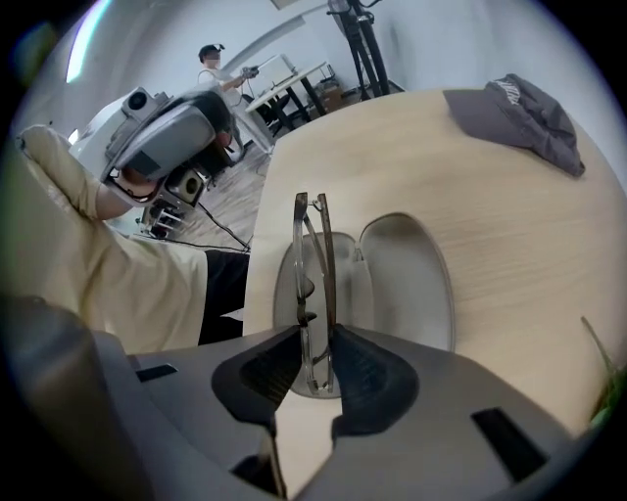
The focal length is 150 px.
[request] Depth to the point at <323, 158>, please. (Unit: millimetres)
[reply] 260mm
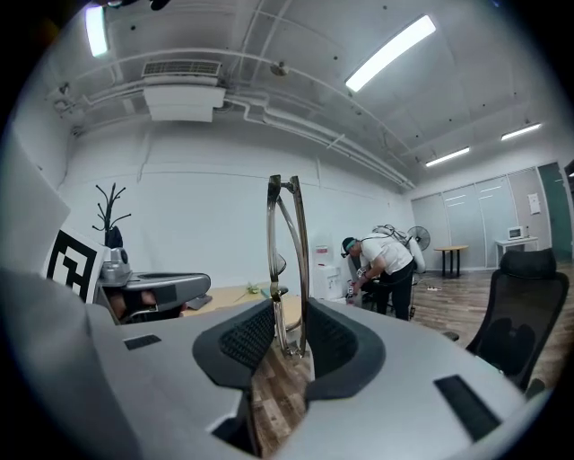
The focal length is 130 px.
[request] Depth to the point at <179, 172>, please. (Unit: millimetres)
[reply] 1607mm
